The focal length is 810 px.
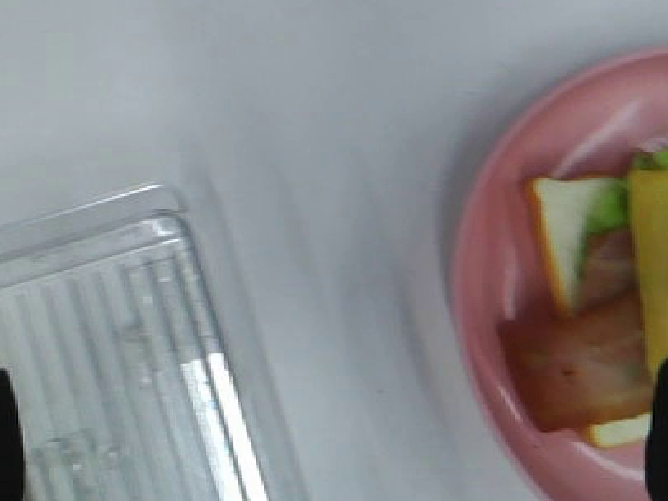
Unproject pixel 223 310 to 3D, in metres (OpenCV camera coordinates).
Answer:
(-0.047, 0.026, 0.350)

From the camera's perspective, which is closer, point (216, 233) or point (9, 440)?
point (9, 440)

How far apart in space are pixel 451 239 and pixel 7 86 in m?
0.204

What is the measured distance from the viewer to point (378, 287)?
0.349 m

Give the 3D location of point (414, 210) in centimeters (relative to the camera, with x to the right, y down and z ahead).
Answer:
(3.5, -1.7, 35.0)

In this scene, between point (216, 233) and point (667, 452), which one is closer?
point (667, 452)

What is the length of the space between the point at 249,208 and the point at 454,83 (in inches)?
4.11

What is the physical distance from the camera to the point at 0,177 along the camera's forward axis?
0.353m

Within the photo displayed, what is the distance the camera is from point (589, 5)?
352 mm

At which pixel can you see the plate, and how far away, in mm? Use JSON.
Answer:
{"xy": [485, 262], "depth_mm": 338}

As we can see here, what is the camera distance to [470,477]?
34.5 cm

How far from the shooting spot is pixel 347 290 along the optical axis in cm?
34.9

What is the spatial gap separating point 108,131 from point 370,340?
146mm

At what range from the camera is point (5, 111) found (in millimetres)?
354

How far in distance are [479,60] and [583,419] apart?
155 mm

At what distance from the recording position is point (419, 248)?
13.76 inches

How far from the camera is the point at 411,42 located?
0.352m
